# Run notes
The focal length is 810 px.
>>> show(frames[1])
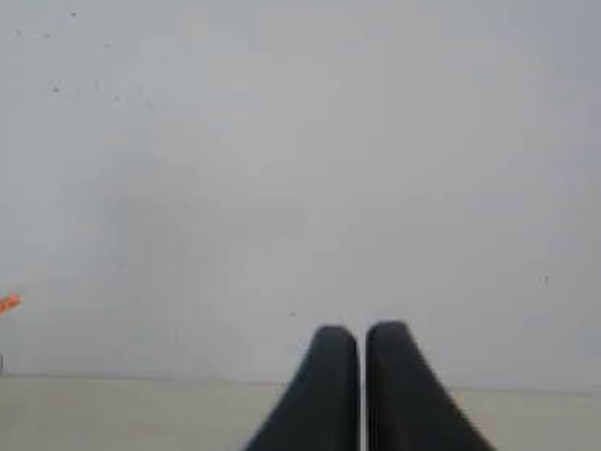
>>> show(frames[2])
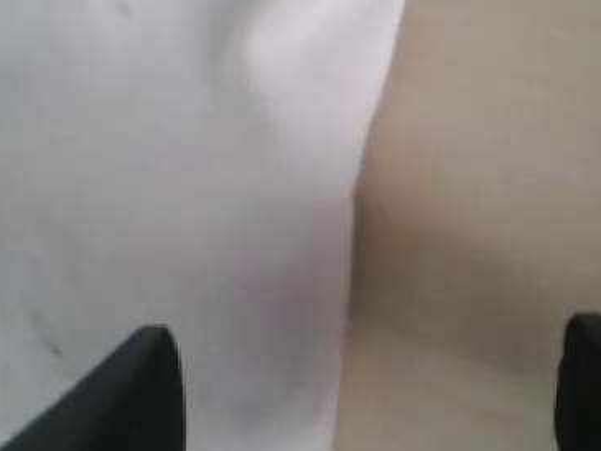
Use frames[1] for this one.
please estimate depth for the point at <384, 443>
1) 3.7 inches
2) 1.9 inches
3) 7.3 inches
1
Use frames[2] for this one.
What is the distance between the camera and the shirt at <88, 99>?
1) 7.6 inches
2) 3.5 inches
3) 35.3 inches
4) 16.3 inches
1
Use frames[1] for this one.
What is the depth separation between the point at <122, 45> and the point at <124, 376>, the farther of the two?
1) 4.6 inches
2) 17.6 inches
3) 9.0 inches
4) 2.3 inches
1
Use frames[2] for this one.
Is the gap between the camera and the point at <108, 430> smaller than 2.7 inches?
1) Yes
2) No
2
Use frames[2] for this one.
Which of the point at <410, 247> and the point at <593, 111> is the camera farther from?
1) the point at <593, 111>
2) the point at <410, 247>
2
